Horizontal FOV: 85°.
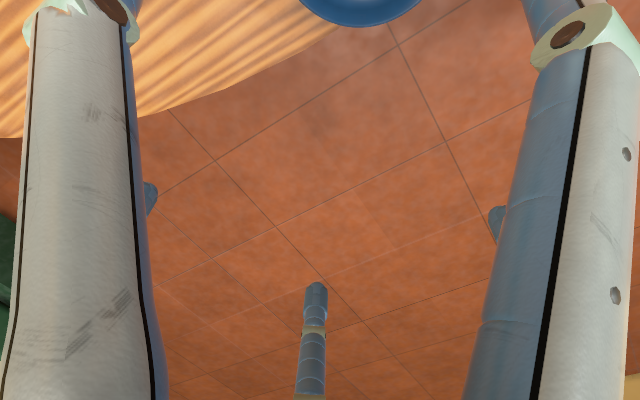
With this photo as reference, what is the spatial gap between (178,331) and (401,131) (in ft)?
5.765

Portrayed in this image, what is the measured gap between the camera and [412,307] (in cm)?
187.5

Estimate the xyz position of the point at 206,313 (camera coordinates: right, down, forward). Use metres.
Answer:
(-0.645, 0.645, 1.996)

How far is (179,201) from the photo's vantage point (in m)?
1.536

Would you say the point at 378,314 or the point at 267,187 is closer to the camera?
the point at 267,187

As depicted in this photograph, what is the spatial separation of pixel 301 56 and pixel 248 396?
239.8 centimetres

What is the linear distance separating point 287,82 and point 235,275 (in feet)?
3.399

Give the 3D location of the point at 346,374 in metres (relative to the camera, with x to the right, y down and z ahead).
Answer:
(0.174, 1.144, 2.305)

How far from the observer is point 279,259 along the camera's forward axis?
171.4cm

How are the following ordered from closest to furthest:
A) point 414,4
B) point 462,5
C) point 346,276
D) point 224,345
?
1. point 414,4
2. point 462,5
3. point 346,276
4. point 224,345

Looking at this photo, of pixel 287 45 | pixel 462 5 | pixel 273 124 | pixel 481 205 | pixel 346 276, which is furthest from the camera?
pixel 346 276

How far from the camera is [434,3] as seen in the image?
1050 millimetres

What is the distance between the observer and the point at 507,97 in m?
1.201

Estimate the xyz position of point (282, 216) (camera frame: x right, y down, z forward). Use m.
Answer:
(-0.166, 0.073, 1.556)

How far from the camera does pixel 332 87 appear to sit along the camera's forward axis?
47.70 inches

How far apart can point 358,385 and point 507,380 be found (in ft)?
8.722

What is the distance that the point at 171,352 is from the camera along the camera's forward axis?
2256 millimetres

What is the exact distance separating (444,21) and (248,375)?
233.2 cm

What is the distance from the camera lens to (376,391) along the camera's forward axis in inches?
95.06

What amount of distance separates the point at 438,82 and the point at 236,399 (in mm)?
2543

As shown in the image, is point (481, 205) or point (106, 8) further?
point (481, 205)

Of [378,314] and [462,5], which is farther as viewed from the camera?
[378,314]

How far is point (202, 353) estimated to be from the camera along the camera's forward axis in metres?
2.244
